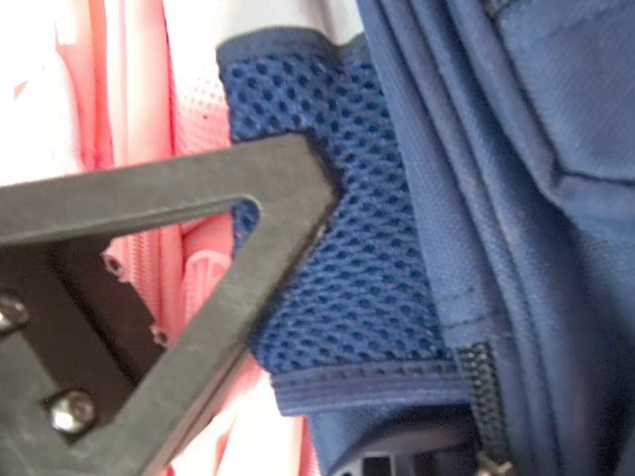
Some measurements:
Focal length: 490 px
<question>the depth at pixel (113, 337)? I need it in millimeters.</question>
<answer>About 126 millimeters from the camera.</answer>
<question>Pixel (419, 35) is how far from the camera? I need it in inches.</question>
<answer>3.4 inches.</answer>
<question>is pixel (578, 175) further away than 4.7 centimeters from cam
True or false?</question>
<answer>true</answer>
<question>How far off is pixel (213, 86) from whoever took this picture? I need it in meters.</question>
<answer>The camera is 0.193 meters from pixel (213, 86).</answer>
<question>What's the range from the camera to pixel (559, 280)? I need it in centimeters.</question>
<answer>Roughly 7.8 centimeters from the viewpoint.</answer>
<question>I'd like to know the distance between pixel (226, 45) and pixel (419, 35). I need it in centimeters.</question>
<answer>Around 4.6 centimeters.</answer>
